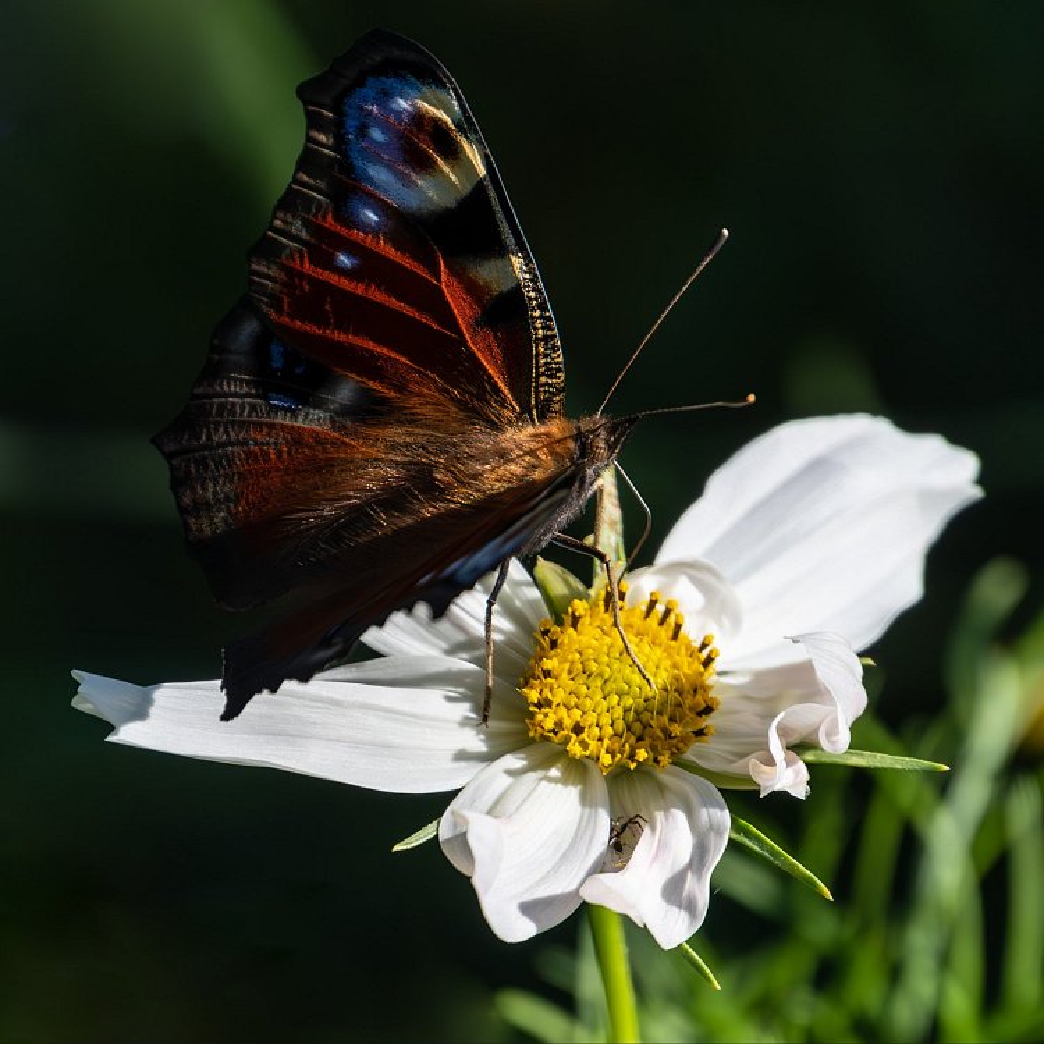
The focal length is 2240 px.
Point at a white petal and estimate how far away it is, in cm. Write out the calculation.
Position in the image: (327, 723)
Edges: (77, 706), (524, 731)
Size in pixels = √((524 - 77)² + (731 - 706)²) = 448 px
Actual size ≈ 2.9 cm
Distance = focal length × actual size / size in pixels = 2240 × 2.9 / 448 = 14.5 cm
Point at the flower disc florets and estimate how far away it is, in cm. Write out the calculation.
Position in the image: (614, 685)
Edges: (525, 675), (717, 700)
Size in pixels = √((717 - 525)² + (700 - 675)²) = 194 px
Actual size ≈ 1.3 cm
Distance = focal length × actual size / size in pixels = 2240 × 1.3 / 194 = 15.0 cm
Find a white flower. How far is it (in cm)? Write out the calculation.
Position in the image: (575, 688)
Edges: (109, 737), (979, 493)
Size in pixels = √((979 - 109)² + (737 - 493)²) = 904 px
Actual size ≈ 6.1 cm
Distance = focal length × actual size / size in pixels = 2240 × 6.1 / 904 = 15.1 cm
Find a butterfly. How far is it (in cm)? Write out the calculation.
Position in the image: (376, 382)
Edges: (326, 666), (432, 59)
Size in pixels = √((432 - 326)² + (666 - 59)²) = 616 px
Actual size ≈ 4.3 cm
Distance = focal length × actual size / size in pixels = 2240 × 4.3 / 616 = 15.6 cm
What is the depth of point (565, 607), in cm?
15.8
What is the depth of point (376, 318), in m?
0.16
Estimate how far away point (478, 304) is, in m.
0.16
